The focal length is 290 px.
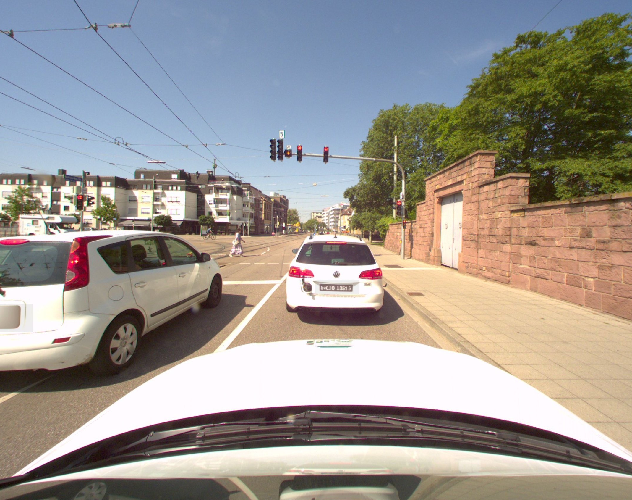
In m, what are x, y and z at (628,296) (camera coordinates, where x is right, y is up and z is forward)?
(4.84, -0.70, 4.32)

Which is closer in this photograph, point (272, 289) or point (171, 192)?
point (272, 289)

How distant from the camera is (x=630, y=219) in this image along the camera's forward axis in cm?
422

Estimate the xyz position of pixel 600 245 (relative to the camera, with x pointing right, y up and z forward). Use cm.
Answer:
(487, 7, 473)

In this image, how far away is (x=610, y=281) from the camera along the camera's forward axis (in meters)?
4.59

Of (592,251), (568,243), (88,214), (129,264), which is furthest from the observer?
(88,214)

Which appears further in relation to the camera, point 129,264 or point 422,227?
point 422,227

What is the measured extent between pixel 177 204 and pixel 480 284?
7029 centimetres

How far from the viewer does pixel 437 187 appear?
38.9 feet

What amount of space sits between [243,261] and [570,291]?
12196 mm

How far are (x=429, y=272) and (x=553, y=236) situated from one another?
4.34 m

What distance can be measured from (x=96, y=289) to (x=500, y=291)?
729 cm

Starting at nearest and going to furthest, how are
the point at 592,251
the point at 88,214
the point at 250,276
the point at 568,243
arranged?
1. the point at 592,251
2. the point at 568,243
3. the point at 250,276
4. the point at 88,214

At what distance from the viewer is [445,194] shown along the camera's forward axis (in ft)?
36.8

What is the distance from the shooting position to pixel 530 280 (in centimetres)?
648

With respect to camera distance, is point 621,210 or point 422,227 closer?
point 621,210

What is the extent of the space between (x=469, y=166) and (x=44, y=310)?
406 inches

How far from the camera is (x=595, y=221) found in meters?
4.80

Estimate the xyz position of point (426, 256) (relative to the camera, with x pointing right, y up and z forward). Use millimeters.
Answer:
(5170, -268, 13278)

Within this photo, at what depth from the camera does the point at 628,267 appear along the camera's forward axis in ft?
14.1

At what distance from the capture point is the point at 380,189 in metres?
24.0

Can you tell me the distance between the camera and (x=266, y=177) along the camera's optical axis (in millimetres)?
21835

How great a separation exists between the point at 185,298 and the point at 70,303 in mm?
1743
